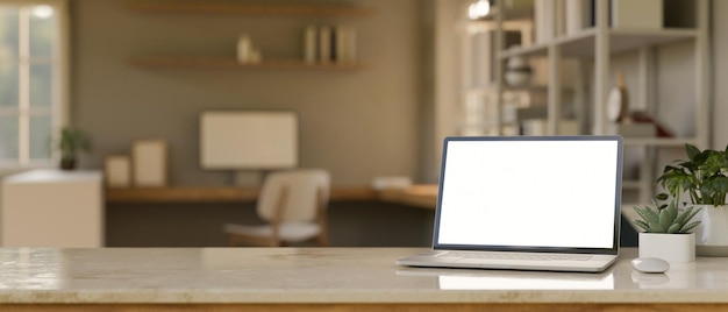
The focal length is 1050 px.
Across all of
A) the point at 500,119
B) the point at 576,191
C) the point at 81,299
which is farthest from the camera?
the point at 500,119

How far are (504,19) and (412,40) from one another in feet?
6.26

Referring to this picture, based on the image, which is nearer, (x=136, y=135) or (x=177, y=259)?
(x=177, y=259)

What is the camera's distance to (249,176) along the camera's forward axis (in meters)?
6.82

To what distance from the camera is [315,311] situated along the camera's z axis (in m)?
1.54

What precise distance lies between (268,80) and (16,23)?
5.35 ft

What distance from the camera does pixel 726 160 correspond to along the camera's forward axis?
205 centimetres

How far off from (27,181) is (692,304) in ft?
13.3

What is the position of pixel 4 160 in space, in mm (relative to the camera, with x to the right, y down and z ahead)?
(-2302, 26, 6738)

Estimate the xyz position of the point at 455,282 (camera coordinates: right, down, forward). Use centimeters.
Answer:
(14, 19, 162)

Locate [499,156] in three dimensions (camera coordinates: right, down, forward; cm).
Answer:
(26, 0, 202)

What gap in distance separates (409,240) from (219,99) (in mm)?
1569

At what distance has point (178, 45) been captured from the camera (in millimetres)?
6723

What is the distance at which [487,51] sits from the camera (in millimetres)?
5398

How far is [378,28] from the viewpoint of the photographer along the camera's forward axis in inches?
274

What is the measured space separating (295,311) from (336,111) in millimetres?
5387

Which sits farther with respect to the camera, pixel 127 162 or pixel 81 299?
pixel 127 162

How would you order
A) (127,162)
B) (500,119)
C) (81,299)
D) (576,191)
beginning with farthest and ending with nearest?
(127,162) > (500,119) > (576,191) > (81,299)

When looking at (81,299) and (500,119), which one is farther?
(500,119)

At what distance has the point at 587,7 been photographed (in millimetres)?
3875

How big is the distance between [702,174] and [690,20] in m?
1.92

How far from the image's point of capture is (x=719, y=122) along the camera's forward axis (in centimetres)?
371

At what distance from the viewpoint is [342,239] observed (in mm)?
6969
